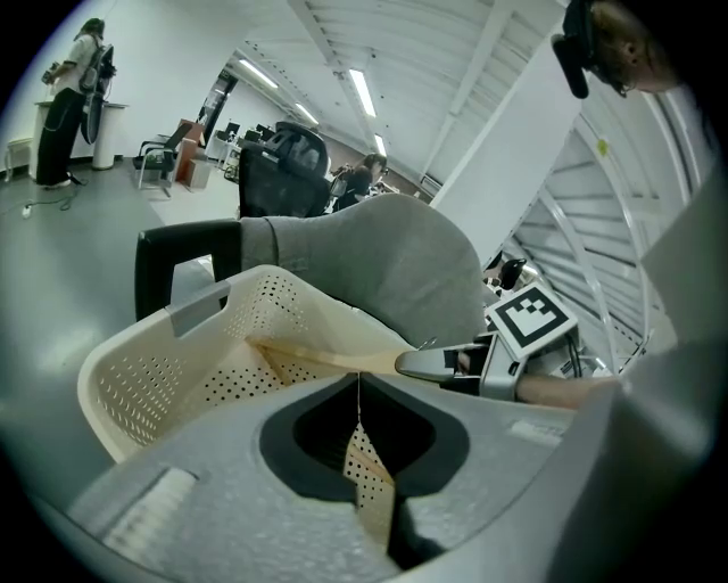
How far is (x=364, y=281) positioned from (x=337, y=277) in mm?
58

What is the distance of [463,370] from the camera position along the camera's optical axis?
146 millimetres

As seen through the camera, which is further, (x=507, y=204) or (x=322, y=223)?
(x=507, y=204)

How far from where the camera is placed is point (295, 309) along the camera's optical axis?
9.61 inches

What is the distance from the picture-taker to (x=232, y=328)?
0.644 ft

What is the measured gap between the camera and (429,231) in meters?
0.339

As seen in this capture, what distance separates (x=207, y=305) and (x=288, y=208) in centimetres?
66.2

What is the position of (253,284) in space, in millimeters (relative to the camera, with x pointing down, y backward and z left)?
(-7, -196, 136)

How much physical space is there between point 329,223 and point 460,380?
285mm

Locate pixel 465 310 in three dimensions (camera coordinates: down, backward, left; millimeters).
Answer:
(42, -309, -208)

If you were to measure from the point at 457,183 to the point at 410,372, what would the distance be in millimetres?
461

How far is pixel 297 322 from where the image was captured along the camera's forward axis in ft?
0.819

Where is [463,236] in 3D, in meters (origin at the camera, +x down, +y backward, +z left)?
(-0.116, -0.333, -0.223)

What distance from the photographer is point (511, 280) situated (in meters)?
1.013

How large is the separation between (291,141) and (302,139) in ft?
0.128

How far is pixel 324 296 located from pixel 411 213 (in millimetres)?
245

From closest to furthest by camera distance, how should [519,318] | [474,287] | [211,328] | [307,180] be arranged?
[519,318] < [211,328] < [474,287] < [307,180]

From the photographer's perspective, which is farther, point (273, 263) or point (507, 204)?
point (507, 204)

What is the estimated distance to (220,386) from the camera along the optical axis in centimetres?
18.1

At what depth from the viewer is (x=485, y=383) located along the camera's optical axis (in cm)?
10.9

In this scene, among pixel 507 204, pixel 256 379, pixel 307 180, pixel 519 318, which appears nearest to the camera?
pixel 519 318

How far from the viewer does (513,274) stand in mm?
999

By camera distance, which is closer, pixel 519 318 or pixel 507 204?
pixel 519 318
